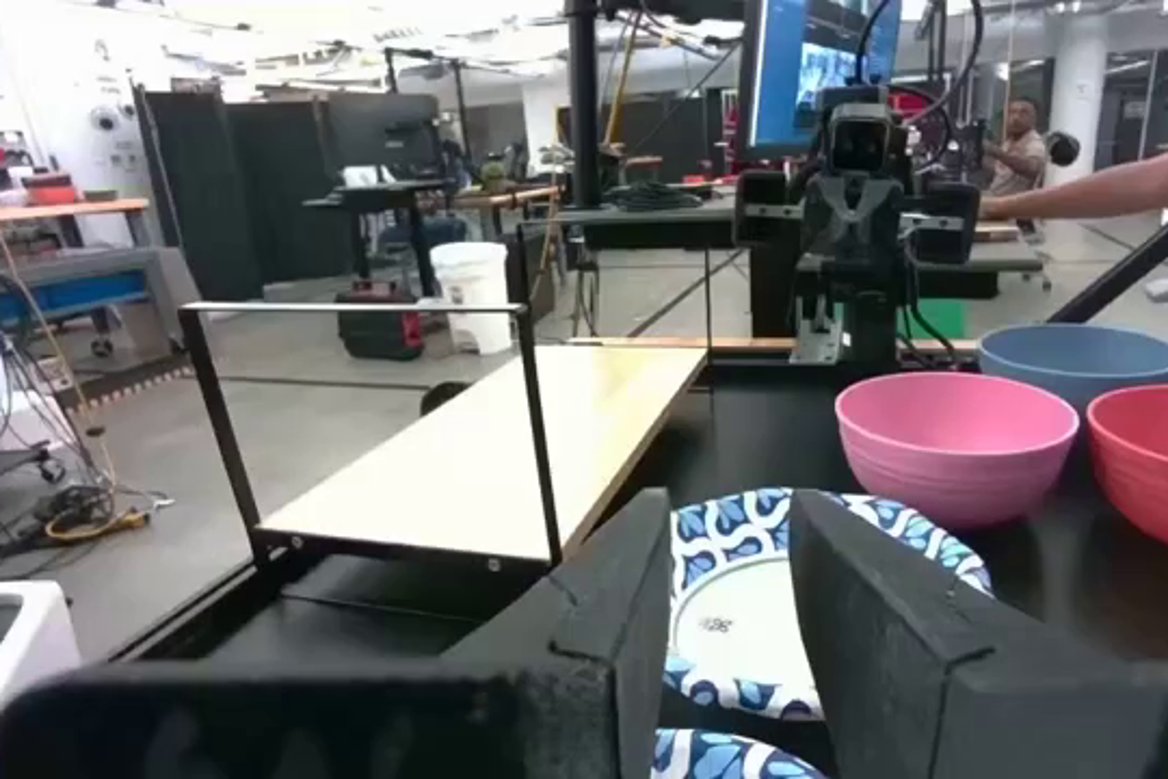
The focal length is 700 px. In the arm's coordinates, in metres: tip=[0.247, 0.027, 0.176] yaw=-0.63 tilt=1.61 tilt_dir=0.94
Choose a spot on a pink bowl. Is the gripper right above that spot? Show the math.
Pink bowl: pixel (987, 464)
Going straight down, the gripper lands: below the image
Error right in the image: about 0.164 m
Error up in the image: about 0.266 m
Image right, in the arm's axes = (cos(yaw), sin(yaw)) = (cos(-0.63), sin(-0.63)) = (0.808, -0.589)
Image up, in the arm's axes = (-sin(yaw), cos(yaw)) = (0.589, 0.808)
Move = error right * image right + error up * image up = 0.164 * (0.808, -0.589) + 0.266 * (0.589, 0.808) = (0.289, 0.118) m
New position = tip + move = (0.247, 0.027) + (0.289, 0.118) = (0.536, 0.145) m
Length of the move = sqrt(0.289^2 + 0.118^2) = 0.312 m
Lined up (within 0.02 m)? 0.312 >= 0.02, so no
